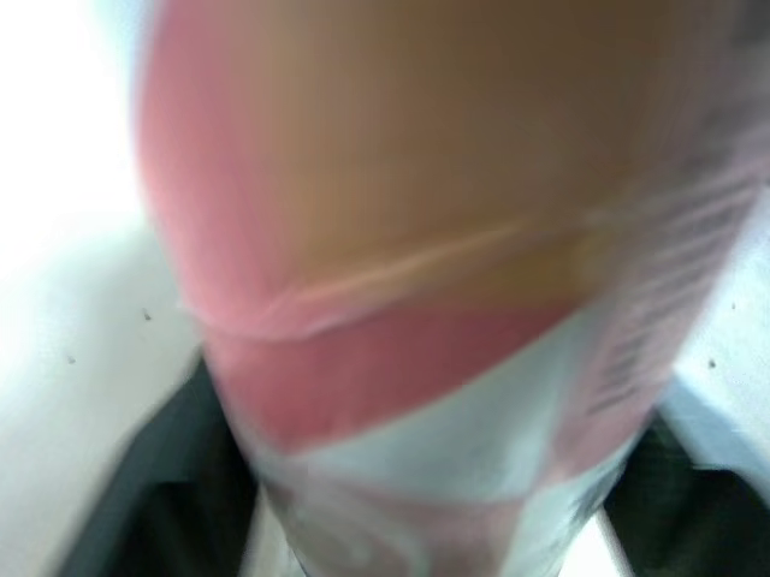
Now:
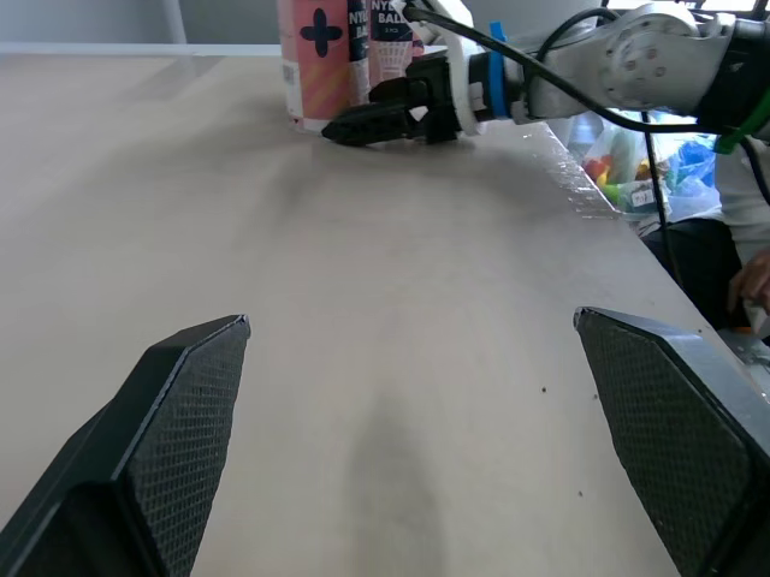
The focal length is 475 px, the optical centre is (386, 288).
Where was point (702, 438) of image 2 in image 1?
on the gripper
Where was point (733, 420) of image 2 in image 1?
on the gripper
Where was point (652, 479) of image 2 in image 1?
on the gripper
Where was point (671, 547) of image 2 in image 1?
on the gripper
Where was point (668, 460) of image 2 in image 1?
on the gripper
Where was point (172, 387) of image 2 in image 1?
on the gripper
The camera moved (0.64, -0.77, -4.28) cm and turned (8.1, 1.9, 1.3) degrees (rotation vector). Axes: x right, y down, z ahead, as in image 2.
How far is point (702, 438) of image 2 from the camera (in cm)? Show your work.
In image 1: it moves with the camera, so can't triangulate
Estimated depth ≈ 6.3 cm
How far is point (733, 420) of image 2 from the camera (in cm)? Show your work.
In image 1: it moves with the camera, so can't triangulate
Estimated depth ≈ 6.0 cm
